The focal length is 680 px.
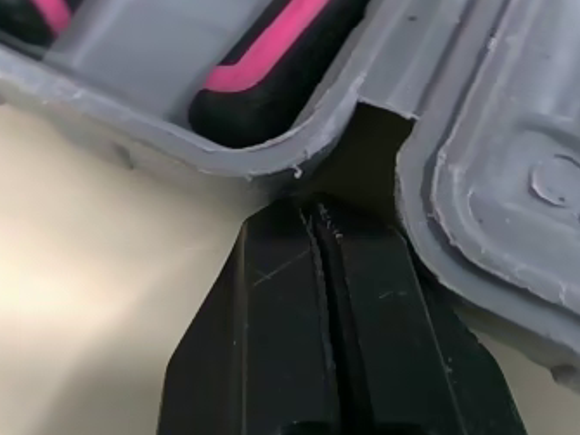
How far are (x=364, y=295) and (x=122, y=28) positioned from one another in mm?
60

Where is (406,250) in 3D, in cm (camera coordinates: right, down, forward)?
(1.4, 0.4, 8.3)

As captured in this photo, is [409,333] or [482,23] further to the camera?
[482,23]

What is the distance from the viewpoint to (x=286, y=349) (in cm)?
6.4

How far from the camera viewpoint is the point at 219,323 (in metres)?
0.072

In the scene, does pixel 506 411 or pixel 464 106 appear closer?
pixel 506 411

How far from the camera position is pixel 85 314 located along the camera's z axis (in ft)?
0.327

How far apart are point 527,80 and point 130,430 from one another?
0.072m

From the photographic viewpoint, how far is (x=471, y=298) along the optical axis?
79 millimetres

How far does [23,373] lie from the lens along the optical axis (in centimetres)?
9.7

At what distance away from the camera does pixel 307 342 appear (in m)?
0.066

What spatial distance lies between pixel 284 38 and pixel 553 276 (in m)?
0.045

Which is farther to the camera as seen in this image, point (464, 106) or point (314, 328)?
point (464, 106)

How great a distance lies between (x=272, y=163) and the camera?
8.4 centimetres

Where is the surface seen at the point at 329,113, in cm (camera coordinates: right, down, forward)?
(0.5, -1.3, 8.6)

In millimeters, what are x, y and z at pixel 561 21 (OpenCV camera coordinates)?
(39, -28, 98)

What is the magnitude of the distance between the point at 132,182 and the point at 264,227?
29 millimetres

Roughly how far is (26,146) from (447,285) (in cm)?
7.0

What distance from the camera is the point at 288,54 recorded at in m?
0.091

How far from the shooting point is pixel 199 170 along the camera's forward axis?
88 millimetres

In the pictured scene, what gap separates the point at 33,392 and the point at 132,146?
0.123 feet
